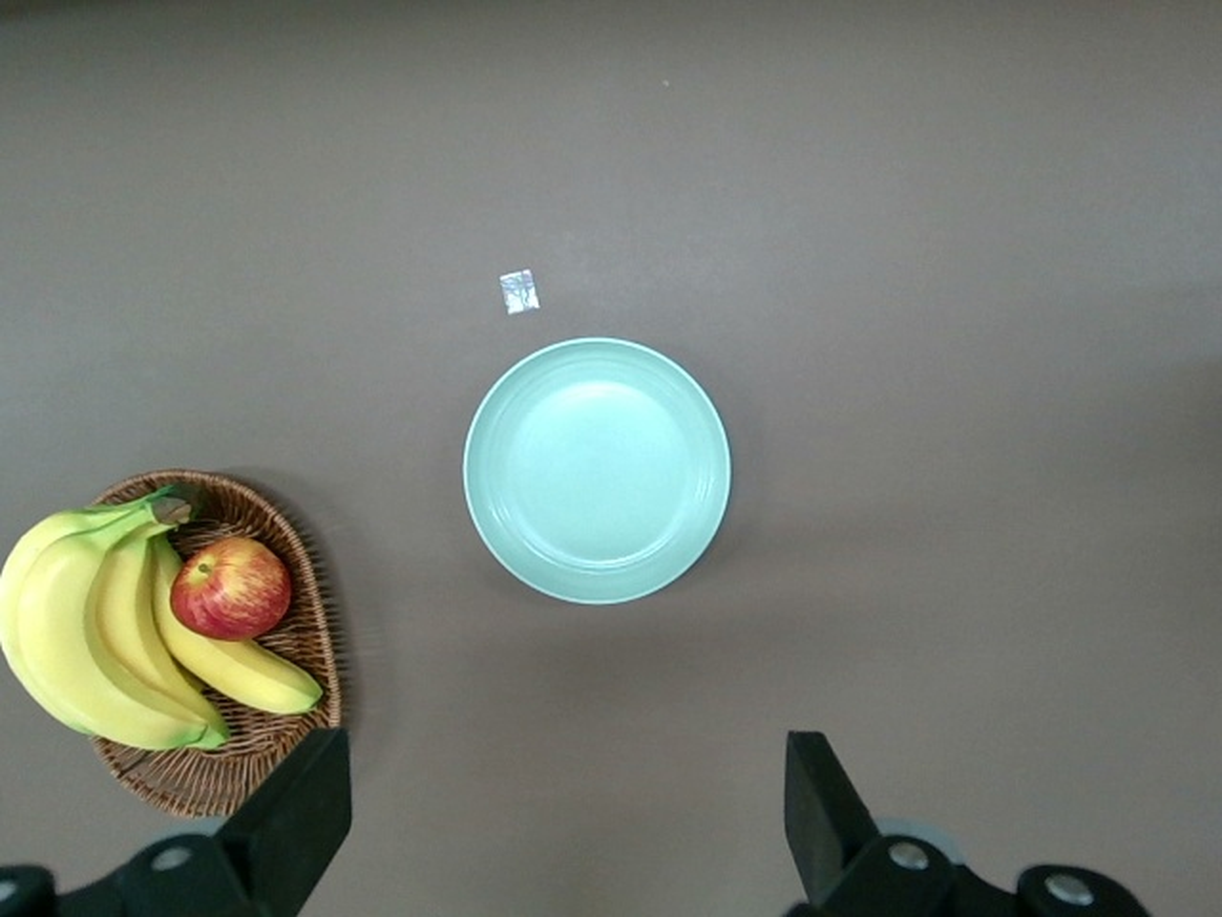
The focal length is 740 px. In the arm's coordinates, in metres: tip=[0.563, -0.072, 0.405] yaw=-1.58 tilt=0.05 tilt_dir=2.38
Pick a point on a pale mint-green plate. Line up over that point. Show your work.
Pale mint-green plate: pixel (596, 463)
Where the gripper would land: (623, 480)
Error right in the picture: about -0.021 m
Error up in the picture: about 0.014 m
Picture right, in the arm's axes = (cos(yaw), sin(yaw)) = (cos(-1.58), sin(-1.58)) = (-0.009, -1.000)
Picture up, in the arm's axes = (-sin(yaw), cos(yaw)) = (1.000, -0.009)
Move = error right * picture right + error up * picture up = -0.021 * (-0.009, -1.000) + 0.014 * (1.000, -0.009) = (0.014, 0.021) m
Goal = tip + move = (0.563, -0.072) + (0.014, 0.021) = (0.577, -0.051) m
Length of the move = sqrt(0.014^2 + 0.021^2) = 0.025 m
Lined up to begin with (within 0.02 m)? 0.025 >= 0.02, so no
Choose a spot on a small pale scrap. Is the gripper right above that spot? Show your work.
Small pale scrap: pixel (520, 295)
Where the gripper would land: (623, 480)
Error right in the picture: about -0.076 m
Error up in the picture: about 0.141 m
Picture right, in the arm's axes = (cos(yaw), sin(yaw)) = (cos(-1.58), sin(-1.58)) = (-0.009, -1.000)
Picture up, in the arm's axes = (-sin(yaw), cos(yaw)) = (1.000, -0.009)
Move = error right * picture right + error up * picture up = -0.076 * (-0.009, -1.000) + 0.141 * (1.000, -0.009) = (0.142, 0.075) m
Goal = tip + move = (0.563, -0.072) + (0.142, 0.075) = (0.705, 0.003) m
Length of the move = sqrt(0.142^2 + 0.075^2) = 0.161 m
Lined up (within 0.02 m)? 0.161 >= 0.02, so no
